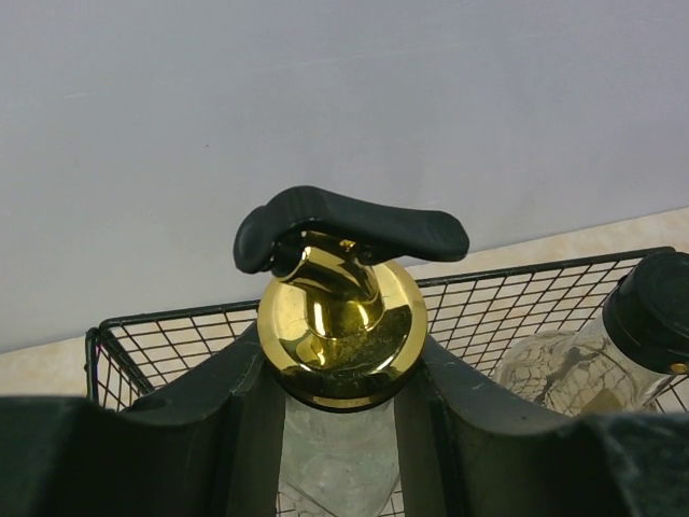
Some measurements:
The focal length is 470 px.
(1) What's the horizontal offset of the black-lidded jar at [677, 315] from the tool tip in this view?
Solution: Right 9.6 centimeters.
